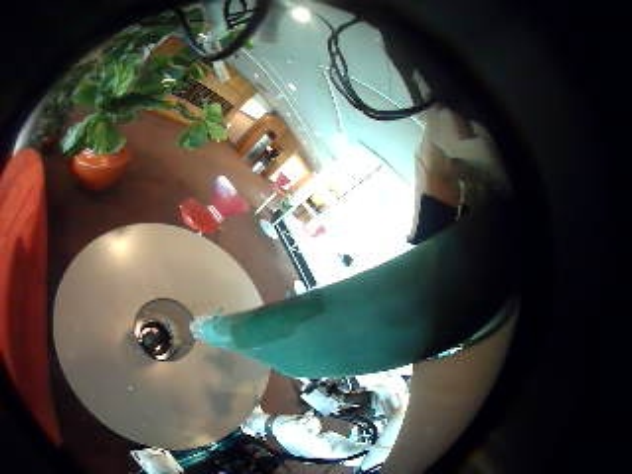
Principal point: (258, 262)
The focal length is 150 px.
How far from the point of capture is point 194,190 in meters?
2.292

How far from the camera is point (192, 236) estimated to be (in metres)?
0.710

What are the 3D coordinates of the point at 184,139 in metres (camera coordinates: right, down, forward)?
(-0.772, -1.319, 1.167)

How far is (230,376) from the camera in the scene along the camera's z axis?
46.8cm

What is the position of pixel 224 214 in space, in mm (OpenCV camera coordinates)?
(-362, -531, 1545)

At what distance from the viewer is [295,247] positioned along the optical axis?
367.4 centimetres

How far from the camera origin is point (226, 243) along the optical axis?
2.165 metres

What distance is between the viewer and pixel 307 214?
510.6 cm

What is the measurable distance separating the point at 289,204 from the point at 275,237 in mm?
1336

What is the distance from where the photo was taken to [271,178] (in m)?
6.403

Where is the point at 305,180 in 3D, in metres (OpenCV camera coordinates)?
(2.002, -3.452, 5.534)

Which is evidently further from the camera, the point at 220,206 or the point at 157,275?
the point at 220,206

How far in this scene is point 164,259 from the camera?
53.9 centimetres

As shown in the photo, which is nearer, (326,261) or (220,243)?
(220,243)

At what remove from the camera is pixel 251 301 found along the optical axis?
77.3 centimetres

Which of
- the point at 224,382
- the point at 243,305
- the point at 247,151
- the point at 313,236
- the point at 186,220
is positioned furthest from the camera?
the point at 247,151

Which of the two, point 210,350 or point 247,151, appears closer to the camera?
point 210,350

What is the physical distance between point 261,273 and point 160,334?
6.908 feet

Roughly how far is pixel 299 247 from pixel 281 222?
3.081 ft

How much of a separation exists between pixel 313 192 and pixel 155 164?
484.2 centimetres

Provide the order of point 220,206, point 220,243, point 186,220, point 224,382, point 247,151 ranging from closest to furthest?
point 224,382 < point 186,220 < point 220,206 < point 220,243 < point 247,151

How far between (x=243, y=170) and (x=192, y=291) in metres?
6.008

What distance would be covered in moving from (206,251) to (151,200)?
1.503 meters
